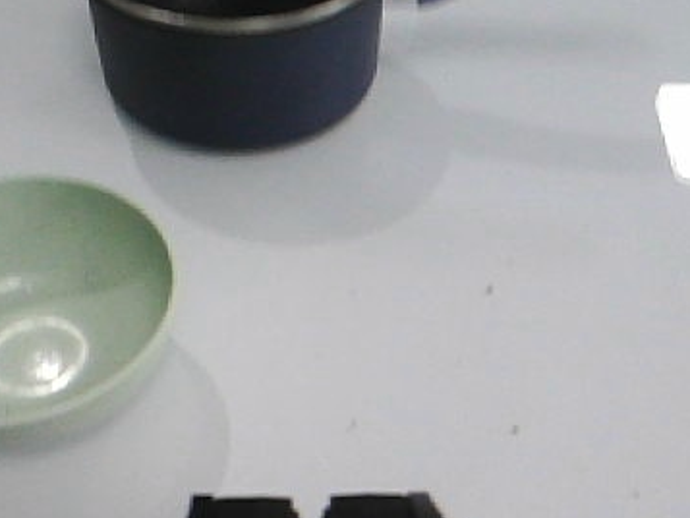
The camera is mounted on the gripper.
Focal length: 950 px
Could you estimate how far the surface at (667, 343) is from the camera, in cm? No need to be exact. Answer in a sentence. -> Looking through the camera, the surface at (667, 343) is about 46 cm away.
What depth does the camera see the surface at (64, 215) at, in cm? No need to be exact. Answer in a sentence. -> The estimated depth of the surface at (64, 215) from the camera is 45 cm.
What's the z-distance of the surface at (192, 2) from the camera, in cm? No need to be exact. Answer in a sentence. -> The camera sees the surface at (192, 2) at a depth of 50 cm.
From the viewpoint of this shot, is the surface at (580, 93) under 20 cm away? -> no
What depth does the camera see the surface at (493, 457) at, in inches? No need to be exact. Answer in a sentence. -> Relative to the camera, the surface at (493, 457) sits at a depth of 16 in.
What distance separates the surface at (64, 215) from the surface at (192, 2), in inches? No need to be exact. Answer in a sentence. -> The Euclidean distance from the surface at (64, 215) to the surface at (192, 2) measures 5 in.
